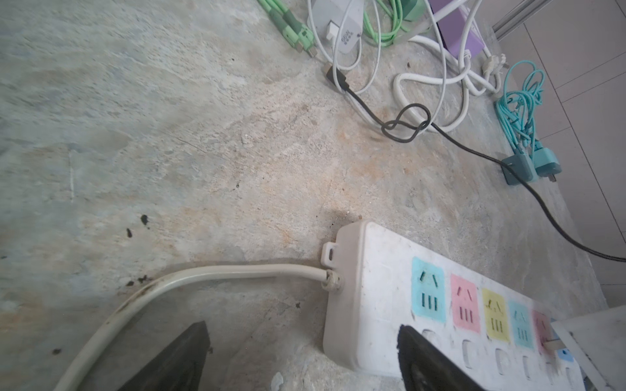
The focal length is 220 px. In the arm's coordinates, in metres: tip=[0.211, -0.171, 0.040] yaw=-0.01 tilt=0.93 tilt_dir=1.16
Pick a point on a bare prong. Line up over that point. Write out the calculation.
Bare prong: at (553, 345)
Going straight down, the gripper lands at: (271, 326)
Offset right in the picture ≈ 0.273 m
Offset up in the picture ≈ -0.027 m
Picture right, in the arm's axes = (cos(yaw), sin(yaw)) = (cos(-0.01), sin(-0.01)) = (1.000, -0.010)
Picture up, in the arm's axes = (-sin(yaw), cos(yaw)) = (0.010, 1.000)
Move = offset right × picture right + offset up × picture up = 0.273 × (1.000, -0.010) + (-0.027) × (0.010, 1.000) = (0.273, -0.030) m
New position = tip + move = (0.211, -0.171) + (0.273, -0.030) = (0.484, -0.201) m
Distance to move = √(0.273² + (-0.030)²) = 0.275 m
Lined up already (within 0.02 m)? 0.275 ≥ 0.02, so no
